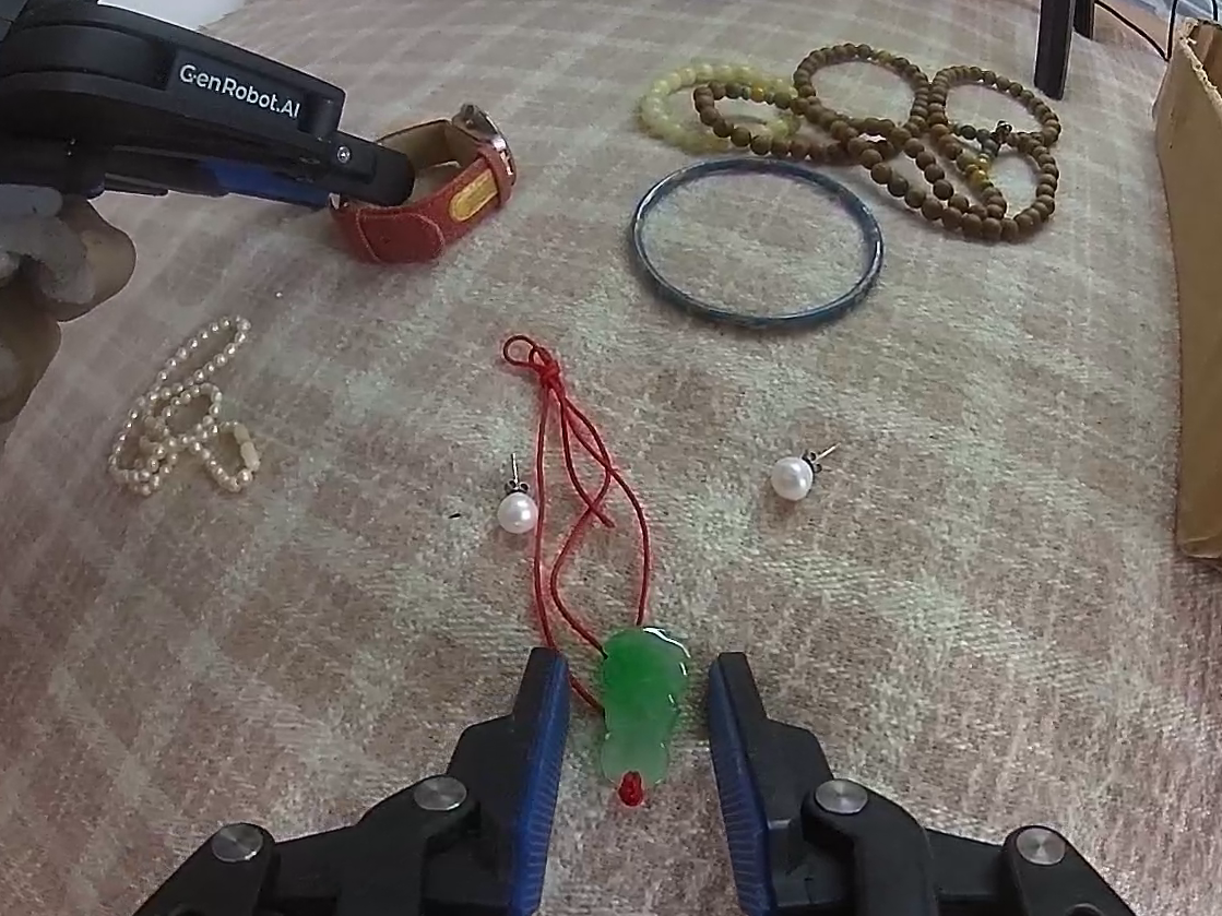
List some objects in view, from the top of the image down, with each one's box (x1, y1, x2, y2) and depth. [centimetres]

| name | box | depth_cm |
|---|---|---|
| pearl bracelet | [638, 63, 800, 156] | 20.6 |
| pearl bracelet | [108, 317, 260, 498] | 16.2 |
| pearl earring | [769, 445, 838, 502] | 13.4 |
| pearl earring | [496, 453, 538, 535] | 13.7 |
| green jade pendant | [596, 628, 690, 807] | 12.0 |

